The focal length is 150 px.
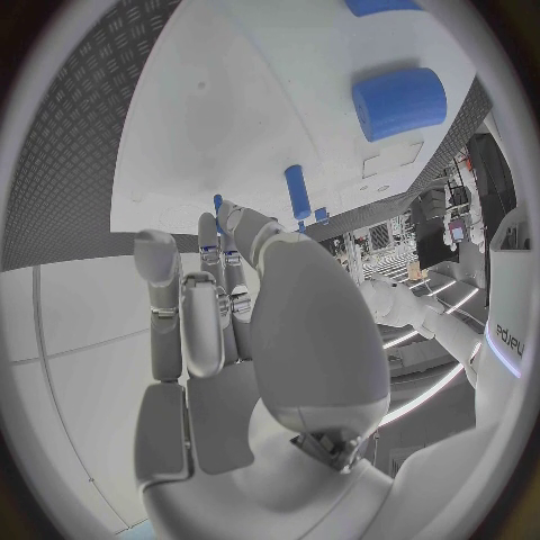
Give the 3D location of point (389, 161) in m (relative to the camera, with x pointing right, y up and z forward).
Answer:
(0.132, 0.092, 0.112)

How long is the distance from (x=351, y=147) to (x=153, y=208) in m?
0.208

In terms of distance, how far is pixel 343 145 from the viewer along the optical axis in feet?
0.361

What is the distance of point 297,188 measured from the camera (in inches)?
4.81

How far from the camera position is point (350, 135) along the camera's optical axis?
98mm

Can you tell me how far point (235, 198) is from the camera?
0.159m

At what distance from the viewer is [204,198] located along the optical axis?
144 mm

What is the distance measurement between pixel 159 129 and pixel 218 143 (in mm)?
39

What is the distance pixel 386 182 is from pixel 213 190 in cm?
25.8

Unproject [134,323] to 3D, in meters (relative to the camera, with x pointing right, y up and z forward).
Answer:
(-0.834, -0.277, 0.732)

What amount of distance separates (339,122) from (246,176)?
0.085 metres

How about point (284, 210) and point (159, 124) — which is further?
point (284, 210)

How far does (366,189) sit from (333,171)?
0.105 meters

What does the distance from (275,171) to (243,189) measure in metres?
0.036

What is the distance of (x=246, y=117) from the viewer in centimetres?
7.2

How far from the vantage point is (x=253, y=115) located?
7.1 cm

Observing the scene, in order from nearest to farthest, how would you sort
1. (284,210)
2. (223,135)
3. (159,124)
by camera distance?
(159,124) → (223,135) → (284,210)

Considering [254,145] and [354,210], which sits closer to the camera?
[254,145]

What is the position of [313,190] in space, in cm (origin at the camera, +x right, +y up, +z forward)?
(6.5, 8.5, 18.8)

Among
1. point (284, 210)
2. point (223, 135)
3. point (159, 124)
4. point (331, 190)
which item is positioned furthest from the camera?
point (284, 210)

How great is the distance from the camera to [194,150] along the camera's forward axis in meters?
0.082

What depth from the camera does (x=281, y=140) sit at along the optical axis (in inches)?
3.71

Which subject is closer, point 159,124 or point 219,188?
point 159,124
